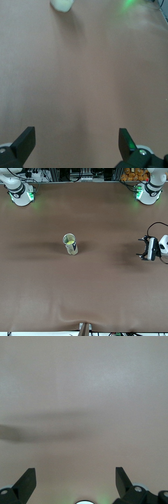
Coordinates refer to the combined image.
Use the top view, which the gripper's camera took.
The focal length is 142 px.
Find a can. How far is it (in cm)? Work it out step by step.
Position in the image: (63, 0)
Edge pixels: (50, 2), (73, 2)
Size in the image = 73 − 50 = 23 px
Physical size ≈ 7.4 cm
Distance = focal length × physical size / size in the image = 142 × 7.4 / 23 = 45.7 cm
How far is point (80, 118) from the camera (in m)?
0.322
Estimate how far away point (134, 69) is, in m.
0.487
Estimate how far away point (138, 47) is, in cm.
55.9
